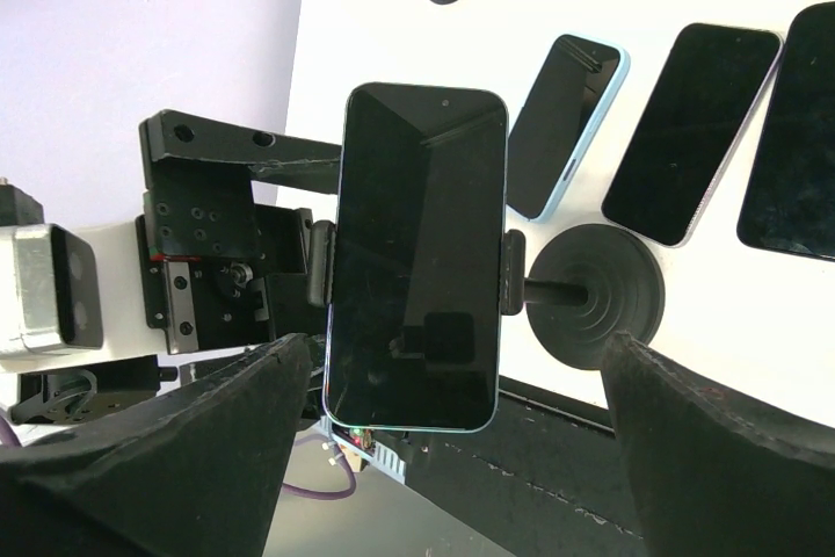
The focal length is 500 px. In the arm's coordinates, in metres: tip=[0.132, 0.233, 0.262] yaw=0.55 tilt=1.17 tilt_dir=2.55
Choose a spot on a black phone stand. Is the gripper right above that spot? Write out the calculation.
Black phone stand: pixel (589, 293)
Spot straight below the gripper: (719, 329)
Gap right in the picture ≈ -0.087 m
Gap up in the picture ≈ 0.028 m
Picture right, in the arm's axes = (cos(yaw), sin(yaw)) = (cos(0.55), sin(0.55)) = (0.853, 0.523)
Picture up, in the arm's axes = (-sin(yaw), cos(yaw)) = (-0.523, 0.853)
Move = gap right × picture right + gap up × picture up = -0.087 × (0.853, 0.523) + 0.028 × (-0.523, 0.853) = (-0.089, -0.022) m
Goal = tip + move = (0.132, 0.233) + (-0.089, -0.022) = (0.043, 0.211) m
Length of the move = √((-0.089)² + (-0.022)²) = 0.092 m
Lined up (within 0.02 m)? 0.092 ≥ 0.02, so no
